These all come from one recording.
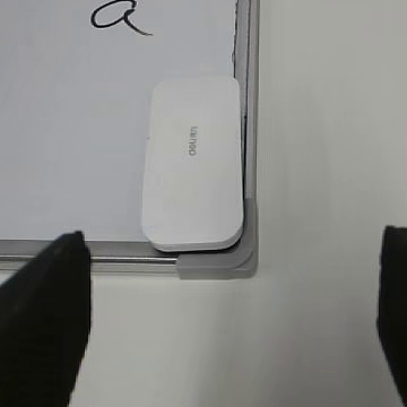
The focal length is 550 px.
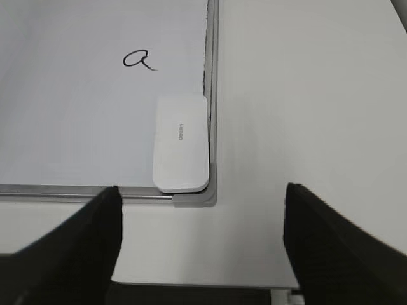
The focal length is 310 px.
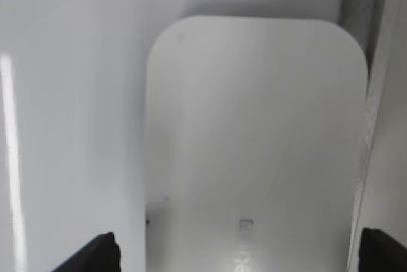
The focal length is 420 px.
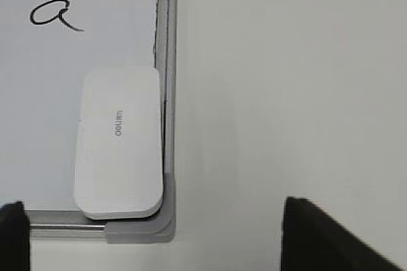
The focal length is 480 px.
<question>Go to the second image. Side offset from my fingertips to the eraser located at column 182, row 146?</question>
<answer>18 mm to the left</answer>
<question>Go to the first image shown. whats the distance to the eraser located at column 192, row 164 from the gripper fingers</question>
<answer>~227 mm</answer>
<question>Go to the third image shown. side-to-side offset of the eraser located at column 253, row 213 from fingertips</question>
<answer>5 mm to the right</answer>
